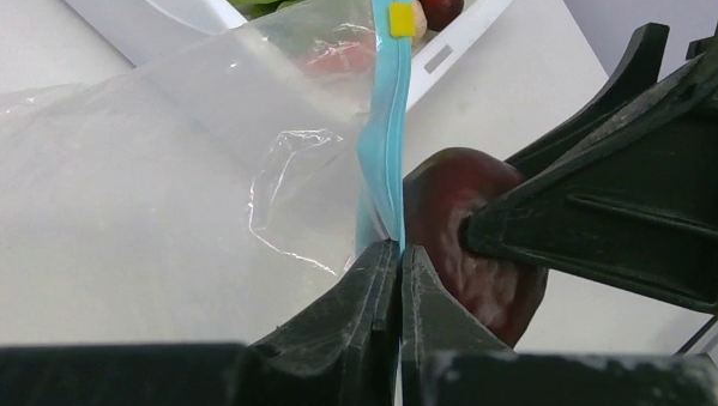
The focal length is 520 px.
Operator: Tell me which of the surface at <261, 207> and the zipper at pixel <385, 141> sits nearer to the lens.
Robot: zipper at pixel <385, 141>
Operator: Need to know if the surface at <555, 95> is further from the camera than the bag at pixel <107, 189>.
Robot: yes
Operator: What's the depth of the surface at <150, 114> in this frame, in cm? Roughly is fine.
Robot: 39
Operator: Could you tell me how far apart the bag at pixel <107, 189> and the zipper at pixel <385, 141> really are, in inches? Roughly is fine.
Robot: 11
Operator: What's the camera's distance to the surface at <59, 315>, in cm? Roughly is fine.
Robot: 33
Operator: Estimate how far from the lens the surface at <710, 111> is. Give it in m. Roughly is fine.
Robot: 0.15
